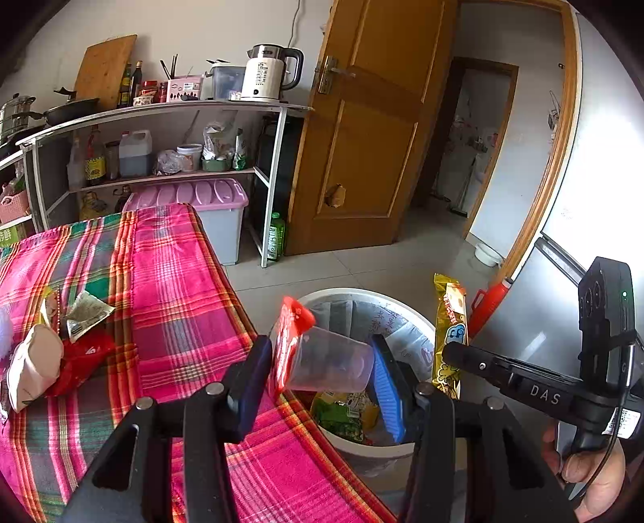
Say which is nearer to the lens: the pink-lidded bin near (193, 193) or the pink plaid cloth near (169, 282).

the pink plaid cloth

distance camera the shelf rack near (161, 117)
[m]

0.82m

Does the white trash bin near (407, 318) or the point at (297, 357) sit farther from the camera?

the white trash bin near (407, 318)

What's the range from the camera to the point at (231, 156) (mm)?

1007mm

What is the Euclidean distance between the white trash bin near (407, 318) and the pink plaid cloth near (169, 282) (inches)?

13in

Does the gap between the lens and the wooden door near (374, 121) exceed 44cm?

yes

